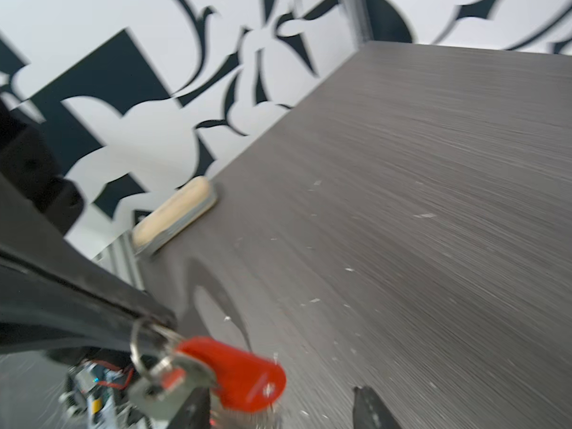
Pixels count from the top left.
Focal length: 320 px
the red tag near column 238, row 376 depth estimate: 11.2 cm.
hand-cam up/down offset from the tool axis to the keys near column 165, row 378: Up by 0.1 cm.
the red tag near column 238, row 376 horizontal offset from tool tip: Left by 1.4 cm.
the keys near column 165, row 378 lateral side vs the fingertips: Left.
